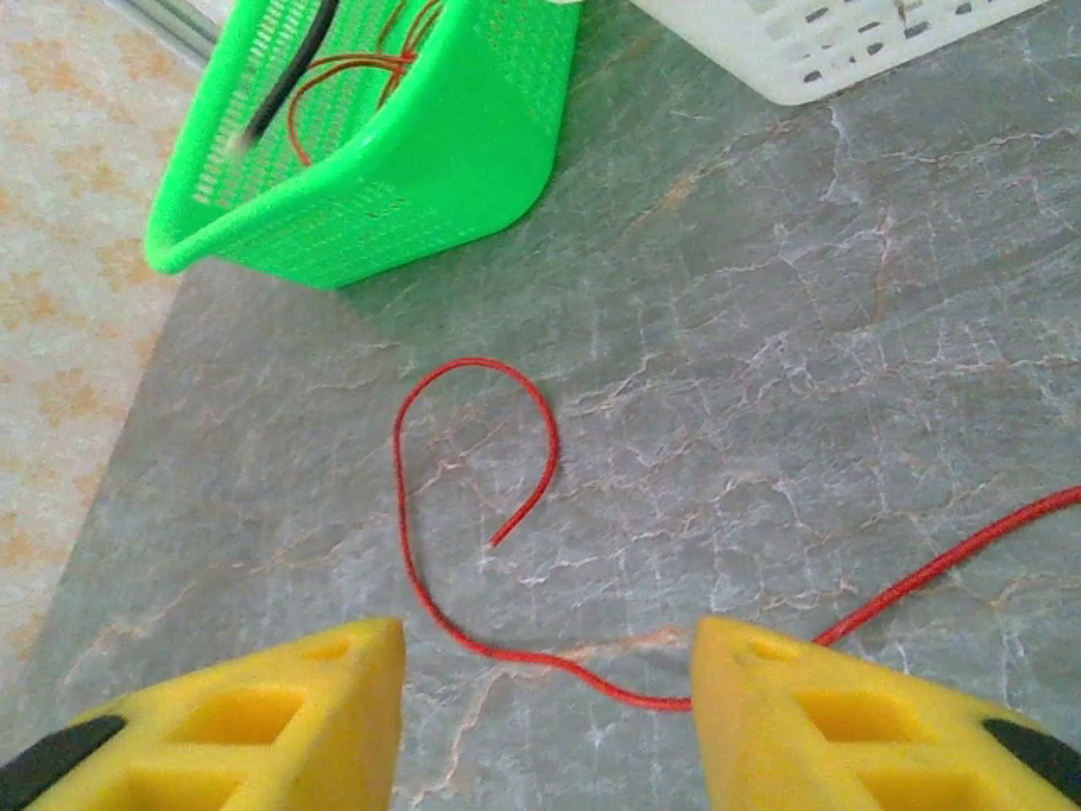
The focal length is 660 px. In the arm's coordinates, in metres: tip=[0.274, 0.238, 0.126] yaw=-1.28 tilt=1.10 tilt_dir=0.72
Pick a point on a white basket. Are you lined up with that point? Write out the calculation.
White basket: at (798, 51)
Where the gripper would land if lowered vertically: (821, 694)
Error right in the image ≈ 0.041 m (measured parallel to the ground, though from here the point appears left of the landing spot)
Error up in the image ≈ 0.177 m
Image right, in the arm's axes = (cos(yaw), sin(yaw)) = (cos(-1.28), sin(-1.28)) = (0.287, -0.958)
Image up, in the arm's axes = (-sin(yaw), cos(yaw)) = (0.958, 0.287)
Move = error right × image right + error up × image up = 0.041 × (0.287, -0.958) + 0.177 × (0.958, 0.287) = (0.181, 0.012) m
Goal = tip + move = (0.274, 0.238) + (0.181, 0.012) = (0.455, 0.250) m
Distance to move = √(0.181² + 0.012²) = 0.181 m
Lined up (within 0.02 m)? 0.181 ≥ 0.02, so no
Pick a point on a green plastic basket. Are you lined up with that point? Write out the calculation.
Green plastic basket: at (414, 178)
Where the gripper would land if lowered vertically: (821, 694)
Error right in the image ≈ -0.101 m
Error up in the image ≈ 0.192 m
Image right, in the arm's axes = (cos(yaw), sin(yaw)) = (cos(-1.28), sin(-1.28)) = (0.287, -0.958)
Image up, in the arm's axes = (-sin(yaw), cos(yaw)) = (0.958, 0.287)
Move = error right × image right + error up × image up = -0.101 × (0.287, -0.958) + 0.192 × (0.958, 0.287) = (0.155, 0.152) m
Goal = tip + move = (0.274, 0.238) + (0.155, 0.152) = (0.429, 0.390) m
Distance to move = √(0.155² + 0.152²) = 0.217 m
Lined up (within 0.02 m)? 0.217 ≥ 0.02, so no
